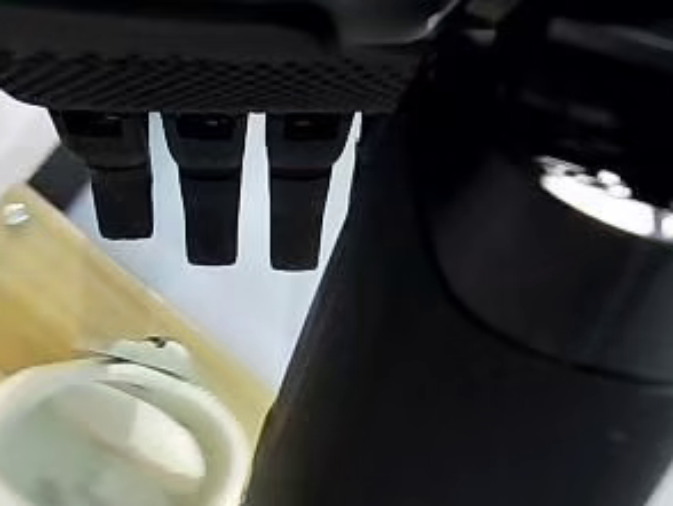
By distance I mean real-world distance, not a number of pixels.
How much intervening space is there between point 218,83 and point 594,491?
0.181 feet

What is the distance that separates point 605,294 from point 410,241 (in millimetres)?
16

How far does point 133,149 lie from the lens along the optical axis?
0.490 ft

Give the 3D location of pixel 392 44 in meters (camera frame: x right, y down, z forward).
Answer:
(0.005, -0.018, 0.060)

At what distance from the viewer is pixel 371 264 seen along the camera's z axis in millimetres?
65

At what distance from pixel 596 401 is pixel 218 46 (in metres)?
0.04

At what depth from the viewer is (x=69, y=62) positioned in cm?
7.3

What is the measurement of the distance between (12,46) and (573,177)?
0.05 m

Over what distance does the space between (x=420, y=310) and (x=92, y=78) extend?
46 mm

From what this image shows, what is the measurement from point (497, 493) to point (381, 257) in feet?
0.08

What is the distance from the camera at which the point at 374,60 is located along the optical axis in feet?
0.21

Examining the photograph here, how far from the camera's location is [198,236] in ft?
0.59

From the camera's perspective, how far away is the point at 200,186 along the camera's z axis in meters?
0.16

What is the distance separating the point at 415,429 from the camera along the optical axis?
6.6 cm

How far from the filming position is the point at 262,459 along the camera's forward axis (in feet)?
0.28

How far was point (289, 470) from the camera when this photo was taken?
78 mm

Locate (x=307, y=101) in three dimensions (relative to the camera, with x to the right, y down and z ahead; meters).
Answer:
(-0.003, -0.017, 0.078)

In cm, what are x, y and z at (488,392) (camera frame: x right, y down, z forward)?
(1.3, 1.2, 6.2)
